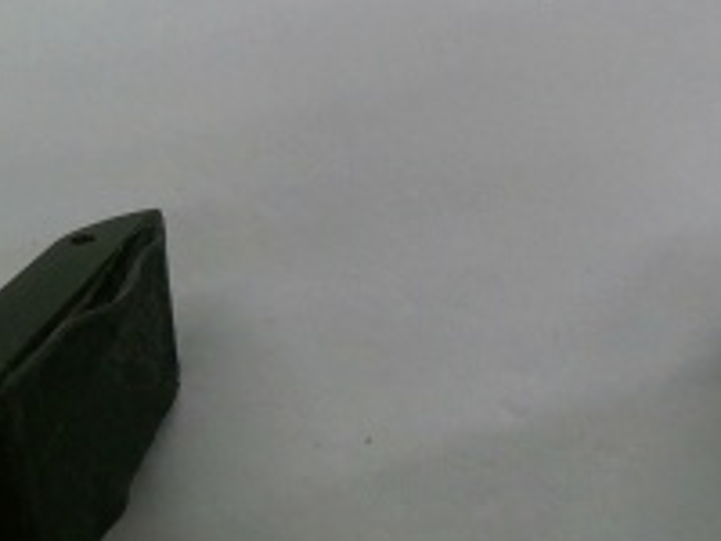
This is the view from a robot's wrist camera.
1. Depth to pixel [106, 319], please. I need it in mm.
Around 75 mm
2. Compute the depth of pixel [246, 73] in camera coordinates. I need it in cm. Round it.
Around 12 cm
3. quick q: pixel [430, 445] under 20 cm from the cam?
Yes
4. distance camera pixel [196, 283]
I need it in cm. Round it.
Around 11 cm
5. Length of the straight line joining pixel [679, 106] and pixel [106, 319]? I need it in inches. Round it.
Around 4 in
